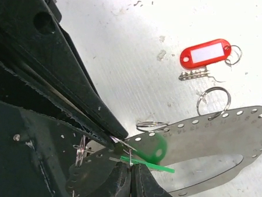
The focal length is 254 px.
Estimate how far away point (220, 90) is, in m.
0.245
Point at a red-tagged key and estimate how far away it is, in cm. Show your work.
Pixel: (205, 53)
Opposite edges: (180, 61), (231, 46)
Apparent span = √((231 − 180)² + (61 − 46)²) = 53 px
Actual span ≈ 5.0 cm
Depth = focal length × actual span ÷ apparent span = 254 × 5.0 ÷ 53 = 24.0 cm
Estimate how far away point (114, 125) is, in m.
0.142
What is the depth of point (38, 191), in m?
0.292
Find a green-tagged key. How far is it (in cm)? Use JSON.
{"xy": [151, 147], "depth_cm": 16.2}
